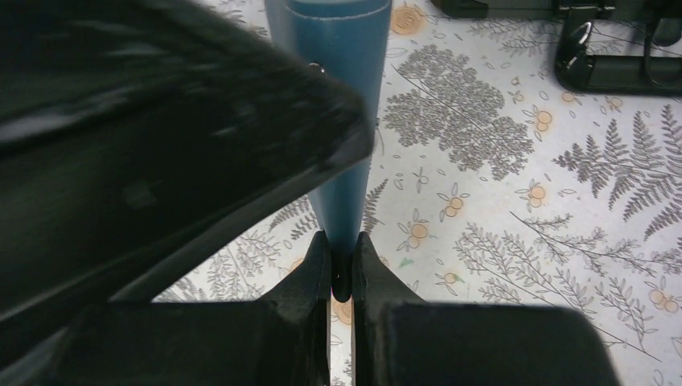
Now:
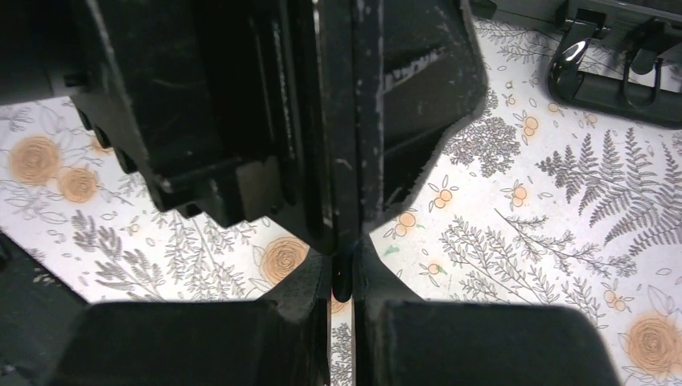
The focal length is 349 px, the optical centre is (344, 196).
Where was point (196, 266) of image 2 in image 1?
[233, 289]
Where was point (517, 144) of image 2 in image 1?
[530, 142]
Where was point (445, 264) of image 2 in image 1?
[462, 273]
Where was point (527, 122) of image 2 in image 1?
[539, 117]
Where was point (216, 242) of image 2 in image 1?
[248, 266]
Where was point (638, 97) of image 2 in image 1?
[666, 72]
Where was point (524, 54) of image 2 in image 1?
[529, 46]
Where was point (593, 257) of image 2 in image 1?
[632, 254]
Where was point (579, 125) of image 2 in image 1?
[601, 111]
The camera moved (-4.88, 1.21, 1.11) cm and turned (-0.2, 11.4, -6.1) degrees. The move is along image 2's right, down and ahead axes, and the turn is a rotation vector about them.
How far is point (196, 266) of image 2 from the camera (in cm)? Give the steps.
Same point in image 1: (233, 289)
Lens distortion: small
Without the rotation = (233, 289) rotated by (0.2, -11.4, 6.1) degrees = (140, 279)
Shift in x = 140 - 196 = -56 px
Pixels from centre = 140 - 344 = -204 px
Depth = (focal length * move right - pixels from centre * move ahead) / shift = (349 * (-4.88) - (-204) * 1.11) / (-56) = (-1703.12 - (-226.44)) / (-56) = -1476.68 / (-56) = 26.4 cm
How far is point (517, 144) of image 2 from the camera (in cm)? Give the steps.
Same point in image 1: (530, 142)
Lens distortion: small
Without the rotation = (530, 142) rotated by (0.2, -11.4, 6.1) degrees = (453, 160)
Shift in x = 453 - 517 = -64 px
Pixels from centre = 453 - 344 = 109 px
Depth = (focal length * move right - pixels from centre * move ahead) / shift = (349 * (-4.88) - 109 * 1.11) / (-64) = (-1703.12 - 120.99) / (-64) = -1824.11 / (-64) = 28.5 cm
